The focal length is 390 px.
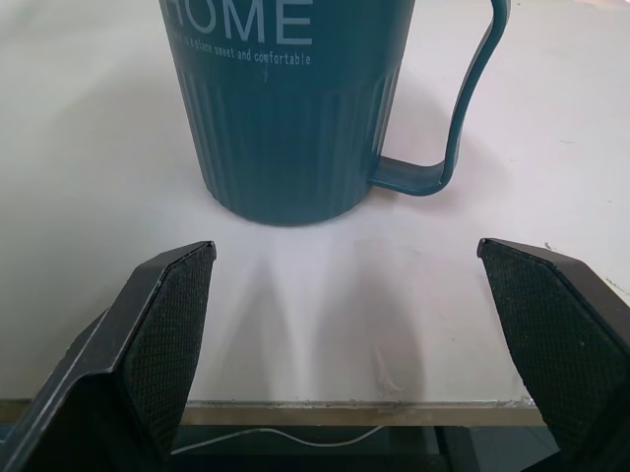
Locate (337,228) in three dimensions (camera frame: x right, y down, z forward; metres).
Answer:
(0.010, -0.003, 0.150)

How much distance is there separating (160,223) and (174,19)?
0.246ft

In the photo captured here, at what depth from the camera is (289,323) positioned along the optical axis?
12.2 centimetres

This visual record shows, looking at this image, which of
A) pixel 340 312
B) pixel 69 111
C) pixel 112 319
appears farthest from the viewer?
pixel 69 111

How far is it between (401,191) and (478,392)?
0.076 m

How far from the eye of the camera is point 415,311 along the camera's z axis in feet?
0.415

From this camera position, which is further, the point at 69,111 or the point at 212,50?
the point at 69,111

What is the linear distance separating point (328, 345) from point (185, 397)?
51 millimetres

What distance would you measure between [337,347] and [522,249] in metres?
0.060

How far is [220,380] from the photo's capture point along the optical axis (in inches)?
4.38

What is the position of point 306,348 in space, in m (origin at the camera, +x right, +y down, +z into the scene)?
(-0.001, 0.034, 0.118)

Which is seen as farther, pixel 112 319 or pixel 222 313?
pixel 222 313

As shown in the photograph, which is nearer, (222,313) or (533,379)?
(533,379)

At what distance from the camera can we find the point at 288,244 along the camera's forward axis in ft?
0.472

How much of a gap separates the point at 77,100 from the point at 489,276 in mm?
218

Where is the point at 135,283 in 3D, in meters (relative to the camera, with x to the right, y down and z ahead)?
(-0.032, 0.009, 0.071)

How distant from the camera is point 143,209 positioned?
0.507ft

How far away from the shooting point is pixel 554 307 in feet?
0.233

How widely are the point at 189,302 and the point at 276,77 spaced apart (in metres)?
0.061

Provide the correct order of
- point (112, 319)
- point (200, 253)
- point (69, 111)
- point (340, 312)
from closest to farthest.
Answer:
point (112, 319) < point (200, 253) < point (340, 312) < point (69, 111)

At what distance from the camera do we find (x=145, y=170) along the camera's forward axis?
0.171m

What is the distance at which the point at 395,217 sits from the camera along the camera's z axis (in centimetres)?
15.4

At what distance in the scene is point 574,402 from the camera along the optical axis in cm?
6.5
